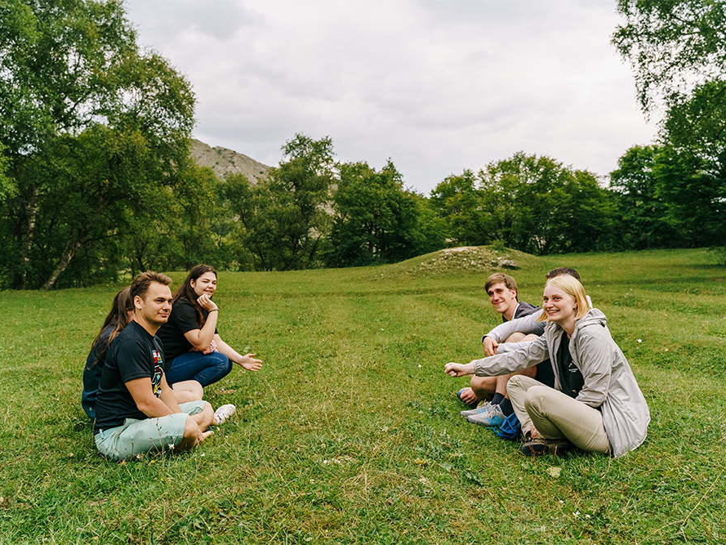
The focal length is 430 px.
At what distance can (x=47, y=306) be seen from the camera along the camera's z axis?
18067 mm

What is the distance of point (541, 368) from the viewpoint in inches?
215

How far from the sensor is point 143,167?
85.3 feet

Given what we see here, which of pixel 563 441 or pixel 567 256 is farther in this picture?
pixel 567 256

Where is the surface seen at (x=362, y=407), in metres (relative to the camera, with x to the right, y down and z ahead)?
(-0.02, 1.95, 6.25)

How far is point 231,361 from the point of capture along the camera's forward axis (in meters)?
7.32

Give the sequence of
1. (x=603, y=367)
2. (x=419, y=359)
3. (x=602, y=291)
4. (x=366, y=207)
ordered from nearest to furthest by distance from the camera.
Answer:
(x=603, y=367), (x=419, y=359), (x=602, y=291), (x=366, y=207)

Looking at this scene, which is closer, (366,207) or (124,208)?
(124,208)

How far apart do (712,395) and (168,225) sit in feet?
105

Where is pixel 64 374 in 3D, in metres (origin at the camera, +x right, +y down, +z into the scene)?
(-5.80, 1.98, 8.16)

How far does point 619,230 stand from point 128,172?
56.1 meters

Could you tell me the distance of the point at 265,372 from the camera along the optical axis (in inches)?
335

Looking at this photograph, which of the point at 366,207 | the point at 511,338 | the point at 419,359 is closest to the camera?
the point at 511,338

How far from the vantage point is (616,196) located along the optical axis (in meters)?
58.8

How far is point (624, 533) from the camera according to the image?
346 centimetres

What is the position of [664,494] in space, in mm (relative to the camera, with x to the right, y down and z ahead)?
(2641, 1949, 3887)

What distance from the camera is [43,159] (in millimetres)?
23806

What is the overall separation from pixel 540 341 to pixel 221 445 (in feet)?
12.5

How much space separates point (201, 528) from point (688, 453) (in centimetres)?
476

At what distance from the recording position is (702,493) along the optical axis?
3821 mm

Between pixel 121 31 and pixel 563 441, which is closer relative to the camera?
pixel 563 441

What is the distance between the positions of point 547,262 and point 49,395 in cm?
3405

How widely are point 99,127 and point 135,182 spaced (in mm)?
4196
